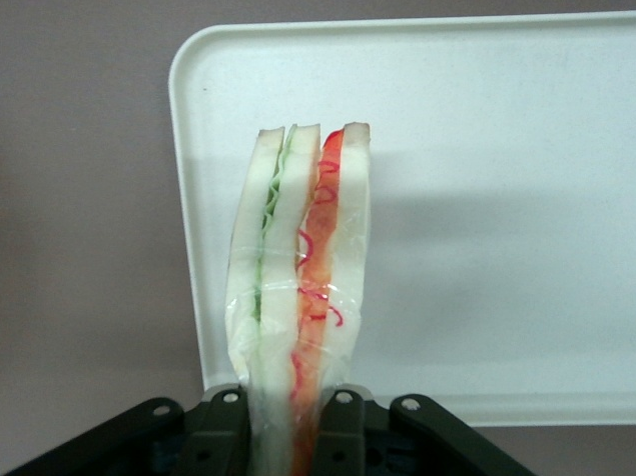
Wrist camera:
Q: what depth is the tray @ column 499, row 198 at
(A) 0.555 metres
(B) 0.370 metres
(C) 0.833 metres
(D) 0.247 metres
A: (D)
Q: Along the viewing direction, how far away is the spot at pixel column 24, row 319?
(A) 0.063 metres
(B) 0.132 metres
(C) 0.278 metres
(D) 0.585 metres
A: (C)
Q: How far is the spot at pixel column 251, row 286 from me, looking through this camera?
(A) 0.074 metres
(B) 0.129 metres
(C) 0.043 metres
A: (B)
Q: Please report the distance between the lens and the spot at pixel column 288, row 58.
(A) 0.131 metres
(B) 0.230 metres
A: (B)
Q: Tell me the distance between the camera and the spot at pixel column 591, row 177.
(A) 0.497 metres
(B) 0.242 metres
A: (B)
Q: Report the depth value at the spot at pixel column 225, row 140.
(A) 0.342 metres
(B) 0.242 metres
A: (B)
